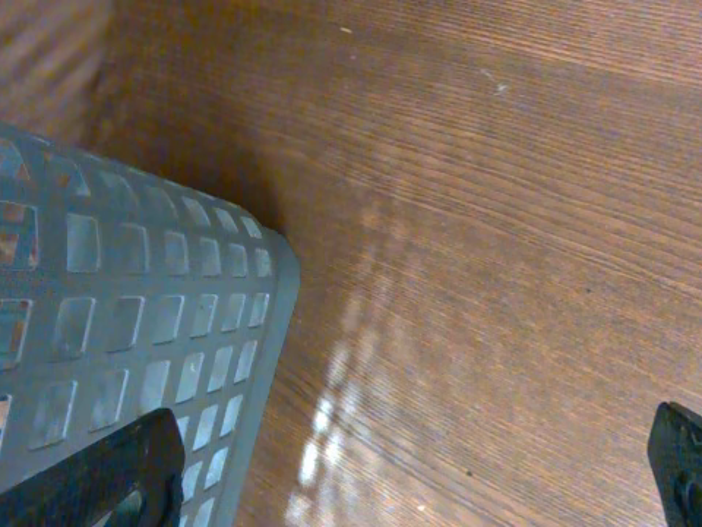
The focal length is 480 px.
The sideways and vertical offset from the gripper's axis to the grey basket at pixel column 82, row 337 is 13.4 cm to the left and 3.6 cm down.
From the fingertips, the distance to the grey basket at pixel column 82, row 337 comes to 16.2 cm.
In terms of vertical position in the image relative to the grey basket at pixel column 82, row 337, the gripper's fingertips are further down.
